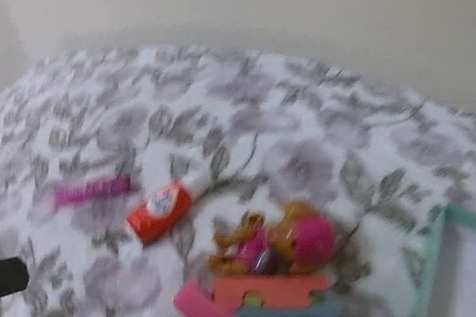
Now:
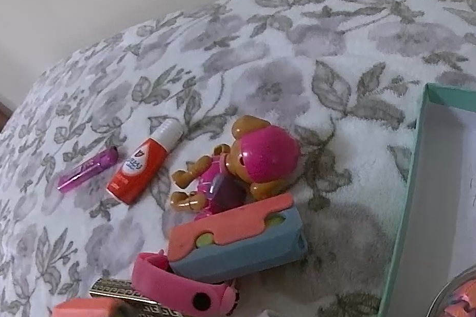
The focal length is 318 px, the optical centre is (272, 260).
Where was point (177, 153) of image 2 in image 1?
[202, 205]
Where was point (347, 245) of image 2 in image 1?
out of view
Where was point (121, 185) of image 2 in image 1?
[143, 223]
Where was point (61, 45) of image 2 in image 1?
[68, 39]
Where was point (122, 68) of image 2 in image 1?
[137, 89]
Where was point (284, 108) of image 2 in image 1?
[315, 191]
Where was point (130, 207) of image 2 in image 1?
[145, 248]
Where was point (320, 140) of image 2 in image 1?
[346, 231]
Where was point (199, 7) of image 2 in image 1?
[227, 50]
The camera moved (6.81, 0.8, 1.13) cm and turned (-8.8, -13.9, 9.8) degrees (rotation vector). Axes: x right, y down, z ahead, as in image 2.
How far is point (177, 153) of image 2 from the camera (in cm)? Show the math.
In image 1: (202, 205)
Lens distortion: too large to triangulate
Depth ≈ 22.8 cm
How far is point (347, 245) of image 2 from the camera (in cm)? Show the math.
In image 1: out of view, so can't triangulate
Depth ≈ 16.4 cm
